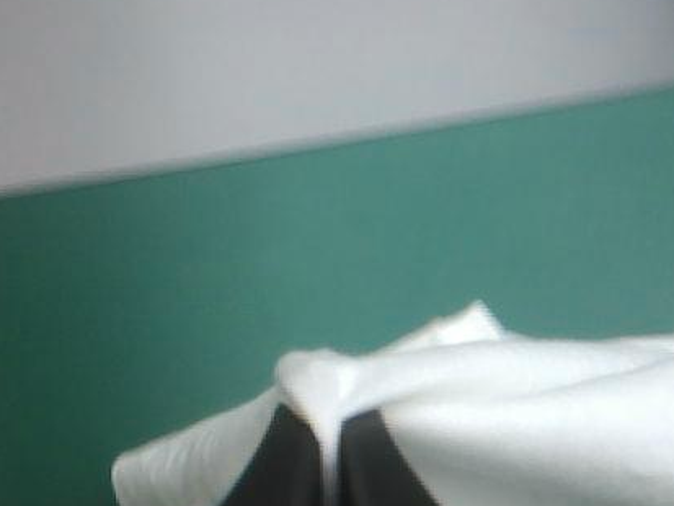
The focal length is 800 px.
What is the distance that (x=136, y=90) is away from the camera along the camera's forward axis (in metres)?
1.062

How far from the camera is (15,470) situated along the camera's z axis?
13.31 inches

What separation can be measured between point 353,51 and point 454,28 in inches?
10.60

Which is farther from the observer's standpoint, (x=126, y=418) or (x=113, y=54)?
(x=113, y=54)

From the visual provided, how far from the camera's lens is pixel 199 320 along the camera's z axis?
1.238 ft

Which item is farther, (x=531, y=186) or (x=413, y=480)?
(x=531, y=186)

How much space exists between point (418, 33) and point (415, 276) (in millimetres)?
988

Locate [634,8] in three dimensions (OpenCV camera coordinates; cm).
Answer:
(50.9, -42.0, 140.1)

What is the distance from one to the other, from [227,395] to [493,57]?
1.065 metres

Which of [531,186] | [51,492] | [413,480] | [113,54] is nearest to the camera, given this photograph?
[413,480]

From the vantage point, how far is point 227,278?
0.392 meters

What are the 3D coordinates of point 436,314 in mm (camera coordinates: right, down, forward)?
(48, 29, 388)

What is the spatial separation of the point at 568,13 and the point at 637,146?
1019mm

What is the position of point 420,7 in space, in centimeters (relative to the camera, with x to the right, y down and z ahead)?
(13.8, -40.9, 134.5)

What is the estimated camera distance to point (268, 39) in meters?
1.137

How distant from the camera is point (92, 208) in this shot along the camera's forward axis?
1.366ft

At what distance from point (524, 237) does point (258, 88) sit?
73.1cm

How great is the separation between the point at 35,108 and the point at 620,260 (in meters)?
0.837

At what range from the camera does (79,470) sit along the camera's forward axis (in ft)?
1.097

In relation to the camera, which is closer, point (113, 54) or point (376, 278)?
point (376, 278)

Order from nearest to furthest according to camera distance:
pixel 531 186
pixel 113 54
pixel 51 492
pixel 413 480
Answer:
pixel 413 480 < pixel 51 492 < pixel 531 186 < pixel 113 54

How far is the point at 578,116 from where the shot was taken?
1.533 feet

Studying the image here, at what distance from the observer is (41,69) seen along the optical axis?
106.9 cm
